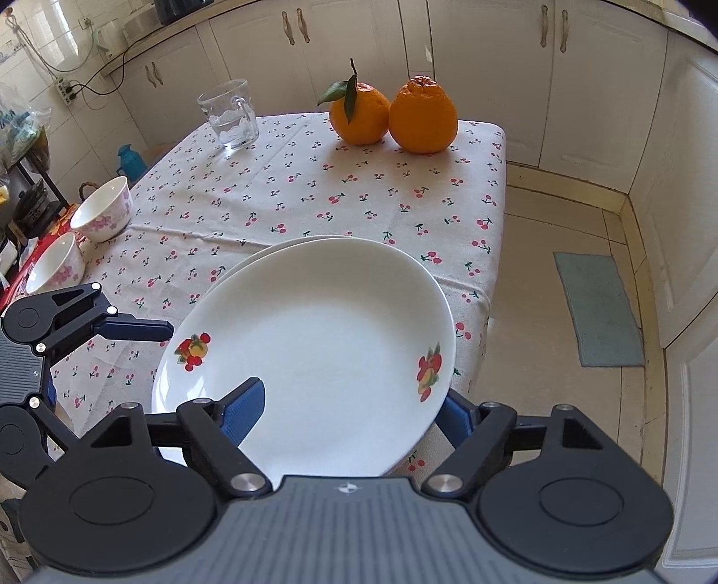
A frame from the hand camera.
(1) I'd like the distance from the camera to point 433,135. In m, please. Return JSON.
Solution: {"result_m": 0.322}
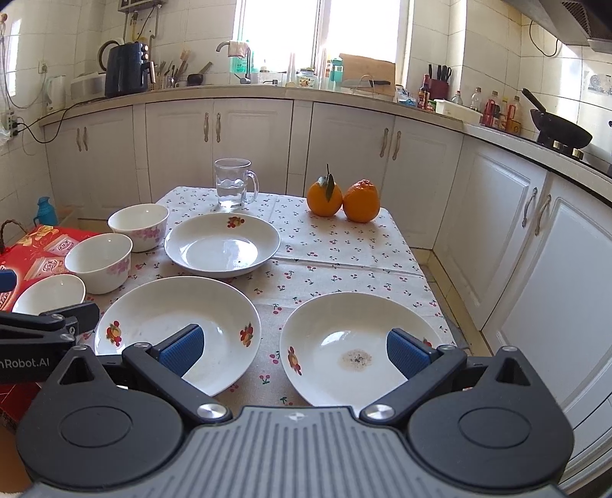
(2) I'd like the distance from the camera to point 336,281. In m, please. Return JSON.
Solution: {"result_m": 0.422}
